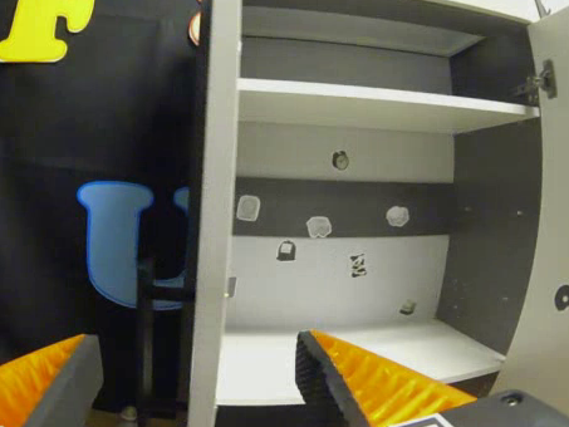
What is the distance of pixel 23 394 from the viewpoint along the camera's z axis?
0.283ft

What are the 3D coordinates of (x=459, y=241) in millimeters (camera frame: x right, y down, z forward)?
(347, 73, 743)

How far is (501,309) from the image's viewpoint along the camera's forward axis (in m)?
0.59

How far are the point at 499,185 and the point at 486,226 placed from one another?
0.09 meters

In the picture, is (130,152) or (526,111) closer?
(526,111)

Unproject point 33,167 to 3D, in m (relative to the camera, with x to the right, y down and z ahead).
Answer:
(-0.493, -0.091, 0.677)

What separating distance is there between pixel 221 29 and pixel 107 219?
636 mm

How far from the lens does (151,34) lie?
28.17 inches

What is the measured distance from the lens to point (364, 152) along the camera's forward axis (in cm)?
73.1

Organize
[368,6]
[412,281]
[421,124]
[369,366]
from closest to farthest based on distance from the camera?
[369,366]
[368,6]
[421,124]
[412,281]

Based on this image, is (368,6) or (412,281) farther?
(412,281)

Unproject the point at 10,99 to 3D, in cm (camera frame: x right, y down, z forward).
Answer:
(-55.5, -25.3, 65.0)

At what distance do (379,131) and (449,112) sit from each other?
22.9 cm

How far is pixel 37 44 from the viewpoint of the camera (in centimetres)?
65.2

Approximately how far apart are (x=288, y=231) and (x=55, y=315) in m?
0.52

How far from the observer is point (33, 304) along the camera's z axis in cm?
70.7

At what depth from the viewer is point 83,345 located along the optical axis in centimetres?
12.5

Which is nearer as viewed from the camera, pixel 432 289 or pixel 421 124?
pixel 421 124

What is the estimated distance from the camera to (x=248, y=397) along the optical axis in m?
0.47

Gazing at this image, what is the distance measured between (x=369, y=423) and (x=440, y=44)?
72.0 cm

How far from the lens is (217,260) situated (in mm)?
200

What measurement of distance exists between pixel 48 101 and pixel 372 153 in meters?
0.65

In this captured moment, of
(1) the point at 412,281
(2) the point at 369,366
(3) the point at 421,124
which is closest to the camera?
(2) the point at 369,366
